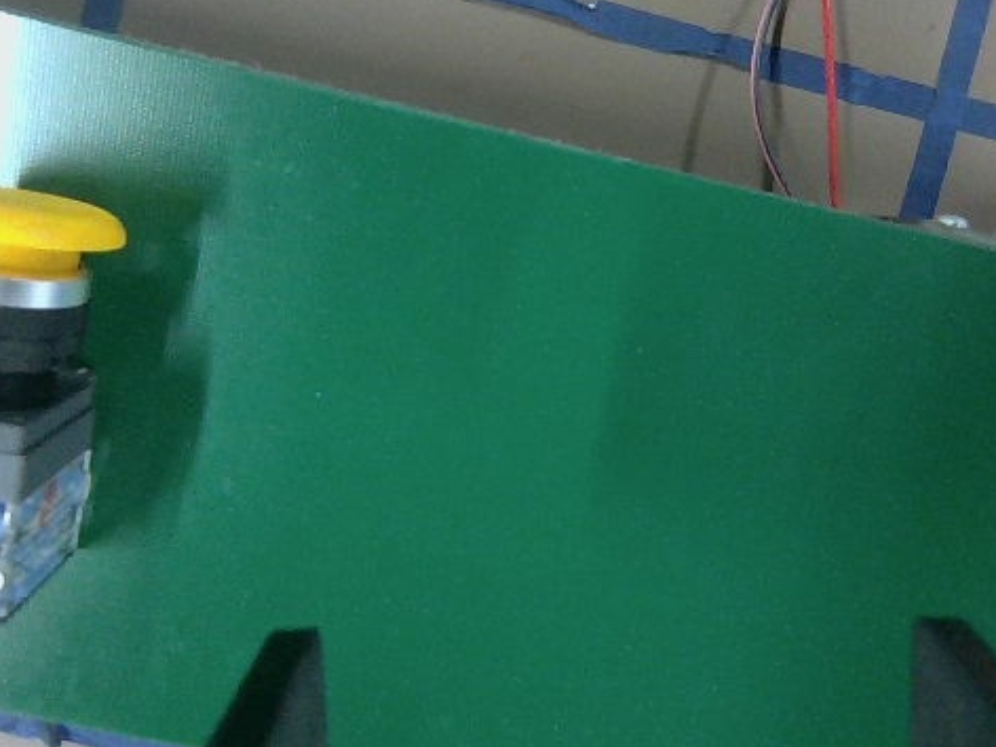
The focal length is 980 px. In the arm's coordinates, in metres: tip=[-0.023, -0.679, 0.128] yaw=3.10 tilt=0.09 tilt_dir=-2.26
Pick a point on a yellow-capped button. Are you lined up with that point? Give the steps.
Yellow-capped button: pixel (11, 233)
Spot straight below the gripper: (578, 544)
Offset right in the picture: about -0.103 m
Offset up in the picture: about 0.070 m
Picture right, in the arm's axes = (cos(yaw), sin(yaw)) = (cos(3.10), sin(3.10)) = (-0.999, 0.042)
Picture up, in the arm's axes = (-sin(yaw), cos(yaw)) = (-0.042, -0.999)
Move = offset right * picture right + offset up * picture up = -0.103 * (-0.999, 0.042) + 0.070 * (-0.042, -0.999) = (0.100, -0.074) m
Goal = tip + move = (-0.023, -0.679) + (0.100, -0.074) = (0.077, -0.753) m
Distance to move = sqrt(0.100^2 + (-0.074)^2) = 0.124 m
Lined up (within 0.02 m)? 0.124 >= 0.02, so no
